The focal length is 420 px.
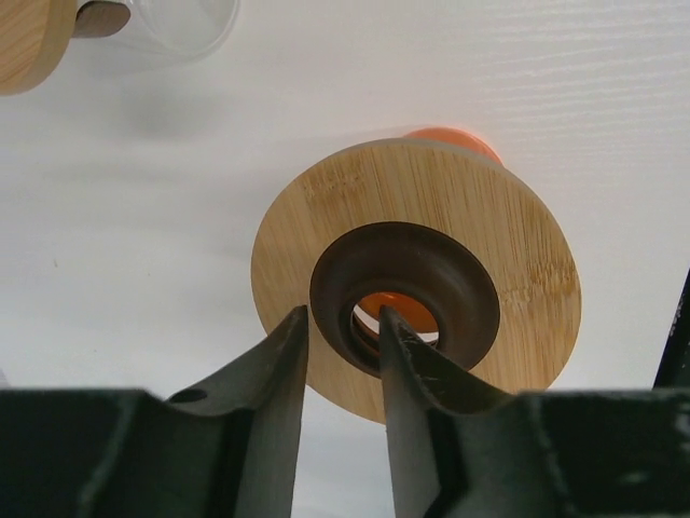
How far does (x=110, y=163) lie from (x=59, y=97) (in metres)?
0.060

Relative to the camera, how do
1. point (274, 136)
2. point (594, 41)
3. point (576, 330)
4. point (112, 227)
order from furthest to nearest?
point (112, 227)
point (274, 136)
point (594, 41)
point (576, 330)

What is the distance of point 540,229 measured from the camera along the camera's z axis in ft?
0.419

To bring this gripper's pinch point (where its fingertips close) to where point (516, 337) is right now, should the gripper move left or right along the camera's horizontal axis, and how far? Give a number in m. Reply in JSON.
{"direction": "right", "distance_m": 0.060}

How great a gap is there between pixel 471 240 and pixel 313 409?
0.312 m

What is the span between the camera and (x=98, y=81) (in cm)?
31.0

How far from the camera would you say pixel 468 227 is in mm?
132

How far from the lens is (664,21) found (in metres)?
0.205

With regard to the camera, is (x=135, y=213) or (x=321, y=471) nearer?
(x=135, y=213)

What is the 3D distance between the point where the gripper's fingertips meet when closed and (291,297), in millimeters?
29

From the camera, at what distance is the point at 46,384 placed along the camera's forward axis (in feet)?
1.713

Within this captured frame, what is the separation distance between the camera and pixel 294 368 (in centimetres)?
10.5

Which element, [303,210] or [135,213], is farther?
[135,213]

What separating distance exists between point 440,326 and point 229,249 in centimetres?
24.0

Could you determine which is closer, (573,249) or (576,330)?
(576,330)

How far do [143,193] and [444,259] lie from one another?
29.5cm

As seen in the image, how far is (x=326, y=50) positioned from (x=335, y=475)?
1.289ft

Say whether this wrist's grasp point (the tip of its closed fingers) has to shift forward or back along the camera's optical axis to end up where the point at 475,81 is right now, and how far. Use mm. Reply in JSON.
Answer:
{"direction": "forward", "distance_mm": 90}

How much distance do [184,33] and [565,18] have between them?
22.9 cm

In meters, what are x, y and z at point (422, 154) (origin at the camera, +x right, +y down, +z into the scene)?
(0.022, -0.033, 0.128)

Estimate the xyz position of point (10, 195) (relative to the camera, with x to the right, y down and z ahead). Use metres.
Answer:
(-0.318, -0.062, 0.391)

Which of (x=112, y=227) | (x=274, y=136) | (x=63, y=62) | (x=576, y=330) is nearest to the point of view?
(x=576, y=330)

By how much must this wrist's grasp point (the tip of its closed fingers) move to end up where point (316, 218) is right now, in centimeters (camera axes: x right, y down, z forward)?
(-1.0, -3.3, 0.0)

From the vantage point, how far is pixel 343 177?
140 mm

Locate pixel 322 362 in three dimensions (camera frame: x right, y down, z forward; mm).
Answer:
(-11, 42, 178)

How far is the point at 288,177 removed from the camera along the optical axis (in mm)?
300

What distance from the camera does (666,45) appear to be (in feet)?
0.686
